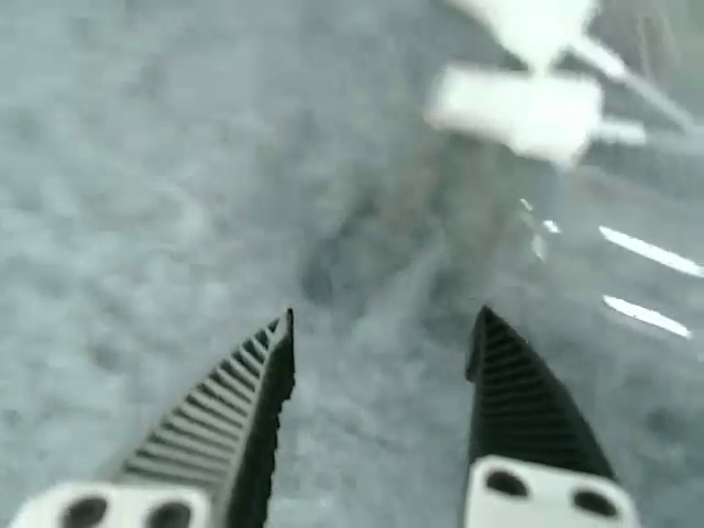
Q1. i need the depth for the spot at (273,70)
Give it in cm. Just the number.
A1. 14.3

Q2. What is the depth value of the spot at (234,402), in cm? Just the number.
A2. 9.7

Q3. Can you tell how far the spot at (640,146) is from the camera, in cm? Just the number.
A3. 13.6

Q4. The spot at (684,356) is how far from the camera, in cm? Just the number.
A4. 13.8

